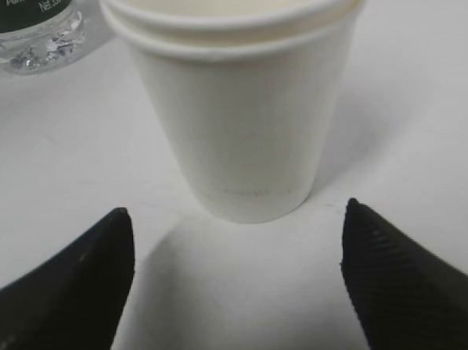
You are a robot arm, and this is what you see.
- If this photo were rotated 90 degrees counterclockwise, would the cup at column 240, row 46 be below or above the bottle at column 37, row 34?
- Above
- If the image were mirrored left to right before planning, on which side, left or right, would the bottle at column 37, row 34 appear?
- Right
